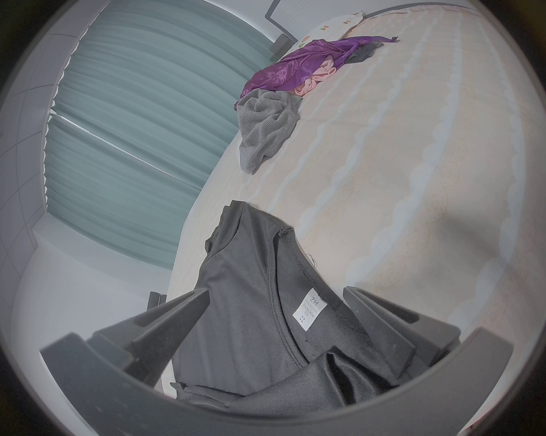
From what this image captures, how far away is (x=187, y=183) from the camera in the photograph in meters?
1.495

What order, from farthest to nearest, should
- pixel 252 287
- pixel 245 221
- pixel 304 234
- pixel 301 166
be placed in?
1. pixel 245 221
2. pixel 301 166
3. pixel 252 287
4. pixel 304 234

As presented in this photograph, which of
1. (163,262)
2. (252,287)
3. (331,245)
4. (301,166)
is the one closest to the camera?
(331,245)

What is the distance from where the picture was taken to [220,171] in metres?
0.755

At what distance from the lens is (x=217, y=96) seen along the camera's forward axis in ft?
3.596

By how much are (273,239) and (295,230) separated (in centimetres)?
2.8

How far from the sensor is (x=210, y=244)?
356 mm

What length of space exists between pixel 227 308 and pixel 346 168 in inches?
9.60

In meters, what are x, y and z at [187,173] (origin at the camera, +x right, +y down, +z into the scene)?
(-0.927, -0.489, 1.436)

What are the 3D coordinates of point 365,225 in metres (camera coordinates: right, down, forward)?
(0.076, 0.006, 0.109)

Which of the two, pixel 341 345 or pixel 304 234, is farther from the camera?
pixel 304 234

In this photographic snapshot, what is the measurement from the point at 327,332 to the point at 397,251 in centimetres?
7.9

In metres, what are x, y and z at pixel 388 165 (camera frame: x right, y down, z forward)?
(0.103, -0.047, 0.106)

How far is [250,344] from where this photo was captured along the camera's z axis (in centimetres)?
13.3

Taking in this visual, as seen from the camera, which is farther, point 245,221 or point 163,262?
point 163,262

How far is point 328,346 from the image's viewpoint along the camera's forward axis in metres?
0.085

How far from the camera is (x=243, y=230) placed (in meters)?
0.253

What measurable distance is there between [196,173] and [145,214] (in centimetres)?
94.1

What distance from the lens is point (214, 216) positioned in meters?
0.471

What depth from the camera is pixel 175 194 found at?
153.6 cm

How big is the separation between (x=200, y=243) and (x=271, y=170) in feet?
1.247

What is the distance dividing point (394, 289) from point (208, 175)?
5.641ft

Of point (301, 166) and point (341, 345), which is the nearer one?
point (341, 345)
